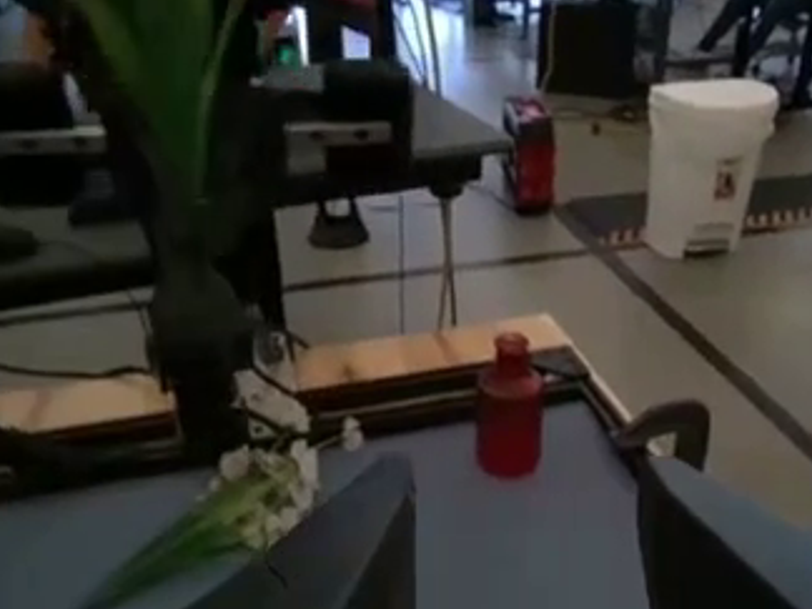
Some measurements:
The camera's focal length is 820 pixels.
How much length does the small red vase seen at <510, 407> have? (Unit: cm) Just the number.
13
How wide should I open the fingers to get around the small red vase seen at <510, 407>? (Unit: cm) Just the number.
6
